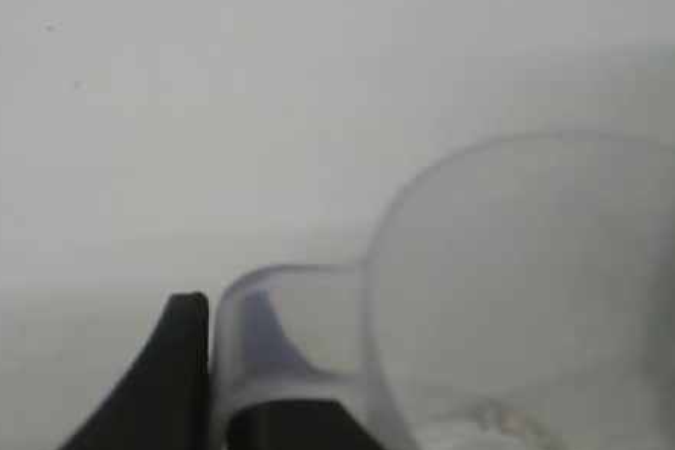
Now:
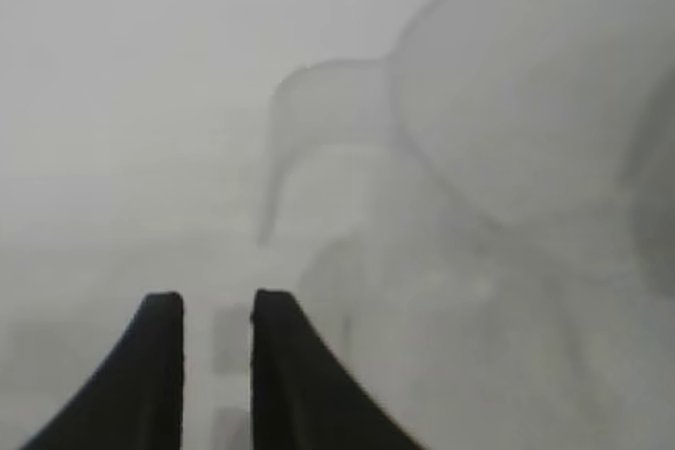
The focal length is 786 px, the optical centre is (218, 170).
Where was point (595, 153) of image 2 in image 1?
[599, 293]
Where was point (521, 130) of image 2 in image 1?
[516, 264]
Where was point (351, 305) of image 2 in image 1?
out of view
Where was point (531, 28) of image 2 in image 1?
[525, 142]
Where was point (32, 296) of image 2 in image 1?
out of view
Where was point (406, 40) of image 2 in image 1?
[389, 155]
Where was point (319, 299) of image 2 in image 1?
out of view
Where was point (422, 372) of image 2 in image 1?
out of view
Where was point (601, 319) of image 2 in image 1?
out of view
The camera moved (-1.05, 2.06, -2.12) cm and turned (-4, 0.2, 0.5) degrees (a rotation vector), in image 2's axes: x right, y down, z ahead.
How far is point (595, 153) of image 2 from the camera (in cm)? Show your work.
Match in image 1: (599, 293)
Lens distortion: small
Corrected for the turn = (599, 293) rotated by (4, -0.2, -0.5) degrees = (593, 234)
Shift in y = 234 − 153 = 81 px
Pixels from centre = 234 − 170 = 64 px
Depth = (focal length × move down − pixels from centre × move ahead) / shift = (786 × 2.06 − 64 × (-2.12)) / 81 = (1619.16 − (-135.68)) / 81 = 1754.84 / 81 = 21.7 cm
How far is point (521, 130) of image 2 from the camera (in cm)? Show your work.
Match in image 1: (516, 264)
Lens distortion: small
Corrected for the turn = (516, 264) rotated by (4, -0.2, -0.5) degrees = (512, 206)
Shift in y = 206 − 130 = 76 px
Pixels from centre = 206 − 170 = 36 px
Depth = (focal length × move down − pixels from centre × move ahead) / shift = (786 × 2.06 − 36 × (-2.12)) / 76 = (1619.16 − (-76.32)) / 76 = 1695.48 / 76 = 22.3 cm
